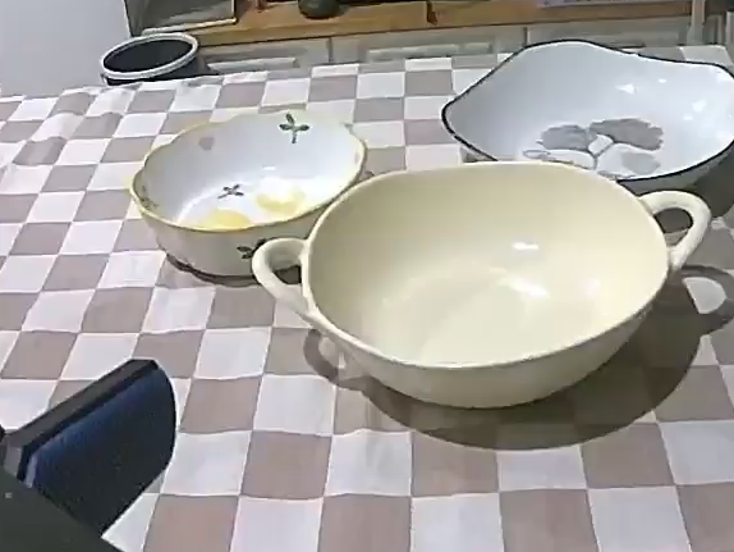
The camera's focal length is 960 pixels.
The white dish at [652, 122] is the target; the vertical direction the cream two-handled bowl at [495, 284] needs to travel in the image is up.
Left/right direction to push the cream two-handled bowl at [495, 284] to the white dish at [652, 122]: right.
